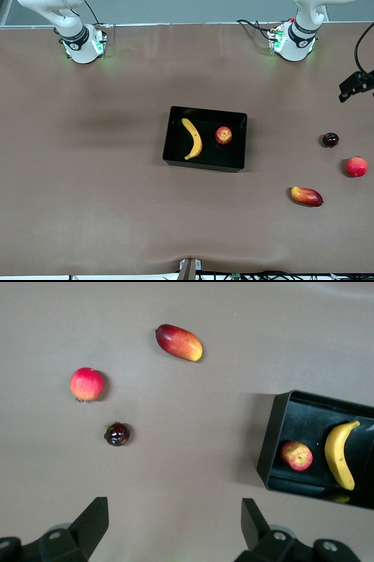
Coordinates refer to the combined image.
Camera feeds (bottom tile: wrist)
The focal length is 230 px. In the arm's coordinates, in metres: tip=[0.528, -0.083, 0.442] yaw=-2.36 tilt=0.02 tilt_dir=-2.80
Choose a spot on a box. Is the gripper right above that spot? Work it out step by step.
Box: pixel (270, 451)
Where the gripper would land: (182, 431)
Error right in the image ~ 0.211 m
Error up in the image ~ -0.044 m
Image right, in the arm's axes = (cos(yaw), sin(yaw)) = (cos(-2.36), sin(-2.36)) = (-0.710, -0.704)
Image up, in the arm's axes = (-sin(yaw), cos(yaw)) = (0.704, -0.710)
Move = error right * image right + error up * image up = 0.211 * (-0.710, -0.704) + (-0.044) * (0.704, -0.710) = (-0.181, -0.117) m
Goal = tip + move = (0.528, -0.083) + (-0.181, -0.117) = (0.347, -0.200) m
Distance to move = sqrt((-0.181)**2 + (-0.117)**2) = 0.216 m
Lined up (within 0.02 m)? 0.216 >= 0.02, so no
